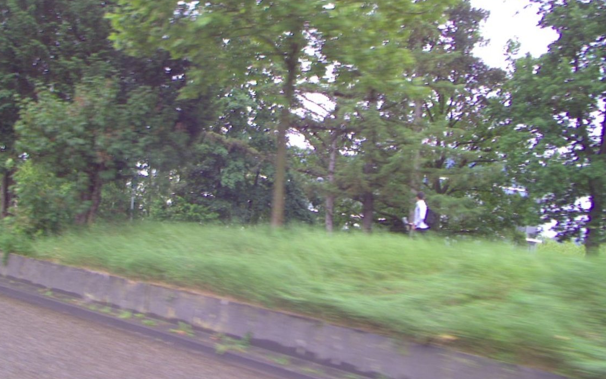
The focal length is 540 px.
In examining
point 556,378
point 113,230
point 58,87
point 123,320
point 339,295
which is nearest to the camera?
point 556,378

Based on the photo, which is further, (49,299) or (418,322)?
(49,299)

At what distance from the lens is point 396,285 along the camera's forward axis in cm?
700

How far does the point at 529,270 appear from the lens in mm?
7292

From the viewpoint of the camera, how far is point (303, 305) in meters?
6.74

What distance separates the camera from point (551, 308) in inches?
234

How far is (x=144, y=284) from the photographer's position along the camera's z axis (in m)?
8.02

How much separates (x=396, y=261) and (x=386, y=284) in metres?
0.53

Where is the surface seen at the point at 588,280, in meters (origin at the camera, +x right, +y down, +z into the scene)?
(3.13, 0.99, 6.39)

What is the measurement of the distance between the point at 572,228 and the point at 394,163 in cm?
1744

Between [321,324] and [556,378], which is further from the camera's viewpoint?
[321,324]

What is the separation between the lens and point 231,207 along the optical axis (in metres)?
30.1

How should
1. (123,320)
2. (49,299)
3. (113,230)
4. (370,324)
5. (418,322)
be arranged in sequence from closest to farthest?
(418,322) → (370,324) → (123,320) → (49,299) → (113,230)

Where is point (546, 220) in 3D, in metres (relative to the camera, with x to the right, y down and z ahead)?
(12.51, 1.62, 30.04)

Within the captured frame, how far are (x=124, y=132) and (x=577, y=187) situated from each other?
26.4m

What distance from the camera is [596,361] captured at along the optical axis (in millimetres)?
5262

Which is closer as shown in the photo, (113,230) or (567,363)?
(567,363)

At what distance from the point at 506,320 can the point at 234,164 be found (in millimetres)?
25191

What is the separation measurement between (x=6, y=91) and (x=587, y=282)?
11.3m

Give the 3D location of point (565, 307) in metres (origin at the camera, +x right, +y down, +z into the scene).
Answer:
(2.73, 1.20, 5.99)

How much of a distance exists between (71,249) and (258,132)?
74.6ft

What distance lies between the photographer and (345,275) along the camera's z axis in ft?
24.2

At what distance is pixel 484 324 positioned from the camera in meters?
5.65
